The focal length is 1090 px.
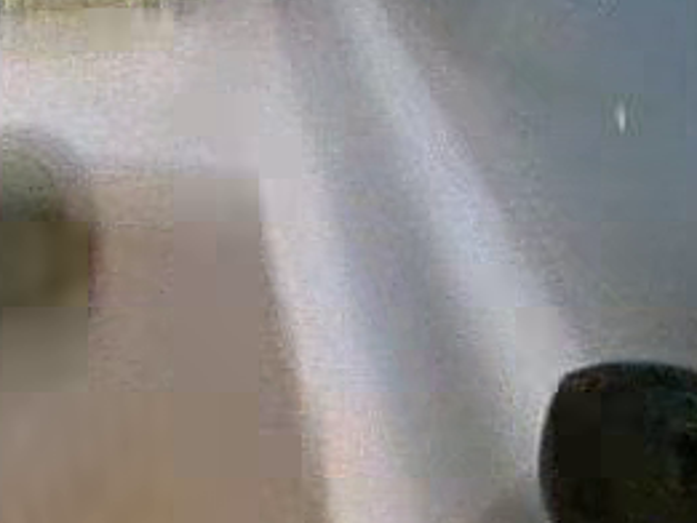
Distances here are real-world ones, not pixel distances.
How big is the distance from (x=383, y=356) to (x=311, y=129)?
11.8 centimetres

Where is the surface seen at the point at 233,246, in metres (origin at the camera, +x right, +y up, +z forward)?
(-0.026, 0.003, 0.239)

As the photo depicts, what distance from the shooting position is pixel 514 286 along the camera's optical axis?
170 mm

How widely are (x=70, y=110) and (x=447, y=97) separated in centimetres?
12.1

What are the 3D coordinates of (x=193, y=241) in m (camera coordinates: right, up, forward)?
(-0.035, 0.004, 0.237)

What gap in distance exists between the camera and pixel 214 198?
0.26 m

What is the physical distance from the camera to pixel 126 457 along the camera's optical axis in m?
0.17

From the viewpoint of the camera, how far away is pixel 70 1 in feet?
1.13

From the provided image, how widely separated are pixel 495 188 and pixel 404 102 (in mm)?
59

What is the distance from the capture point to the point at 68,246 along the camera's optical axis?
0.717ft

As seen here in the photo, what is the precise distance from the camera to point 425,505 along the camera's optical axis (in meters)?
0.16

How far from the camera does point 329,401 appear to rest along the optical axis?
192 mm

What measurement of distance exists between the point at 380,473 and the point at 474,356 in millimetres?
23

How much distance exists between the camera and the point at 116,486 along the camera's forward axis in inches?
6.26

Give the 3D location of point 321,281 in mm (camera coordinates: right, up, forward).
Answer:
(-6, -4, 227)

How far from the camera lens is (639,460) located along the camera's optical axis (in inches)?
3.60

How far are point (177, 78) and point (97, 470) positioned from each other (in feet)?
0.65
